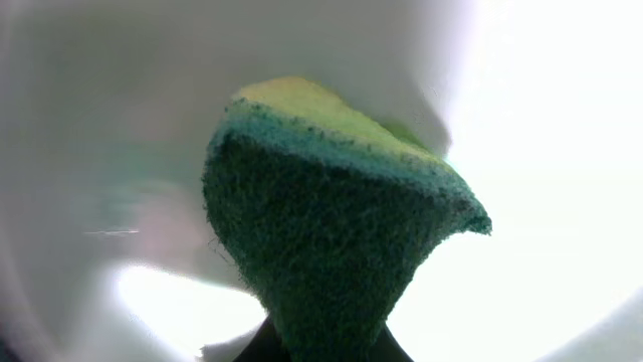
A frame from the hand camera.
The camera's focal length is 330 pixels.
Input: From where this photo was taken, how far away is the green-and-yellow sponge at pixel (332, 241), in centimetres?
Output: Depth: 6.3 centimetres.
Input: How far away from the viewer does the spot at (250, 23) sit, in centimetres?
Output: About 7.1 centimetres.
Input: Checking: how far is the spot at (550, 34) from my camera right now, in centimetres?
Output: The depth is 8.1 centimetres.
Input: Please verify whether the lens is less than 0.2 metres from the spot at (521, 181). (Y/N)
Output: Y
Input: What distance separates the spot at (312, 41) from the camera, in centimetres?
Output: The camera is 7.5 centimetres from the spot at (312, 41).
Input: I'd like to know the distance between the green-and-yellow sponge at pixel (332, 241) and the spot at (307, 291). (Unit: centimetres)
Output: Somewhere around 1.1 centimetres.
